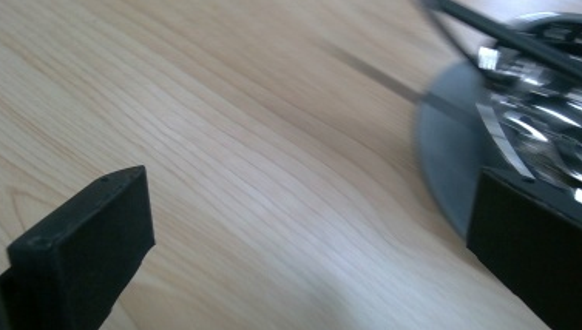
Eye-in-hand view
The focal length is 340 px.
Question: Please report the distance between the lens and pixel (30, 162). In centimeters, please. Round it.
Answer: 17 centimeters

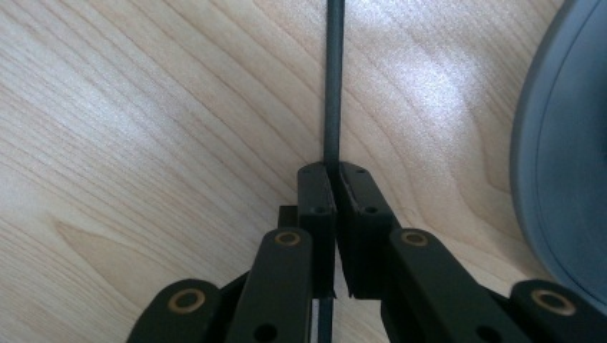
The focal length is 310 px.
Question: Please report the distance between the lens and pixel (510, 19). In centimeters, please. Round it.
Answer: 9 centimeters

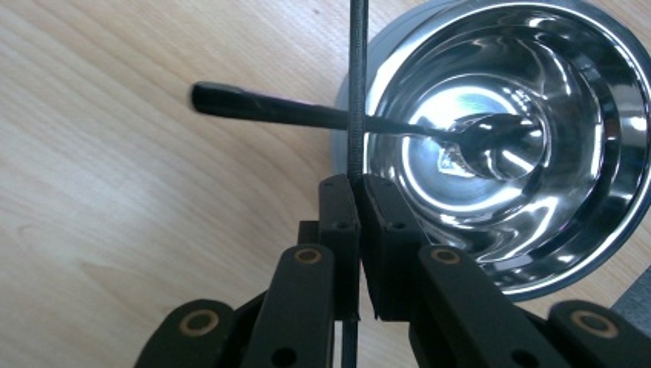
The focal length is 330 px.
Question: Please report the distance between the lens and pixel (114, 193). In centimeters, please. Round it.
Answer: 20 centimeters

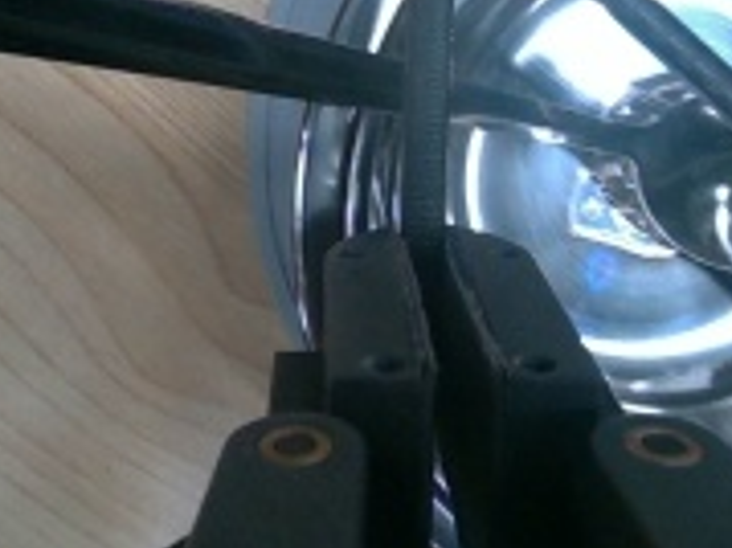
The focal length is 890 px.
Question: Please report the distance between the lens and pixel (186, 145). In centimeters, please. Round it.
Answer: 16 centimeters

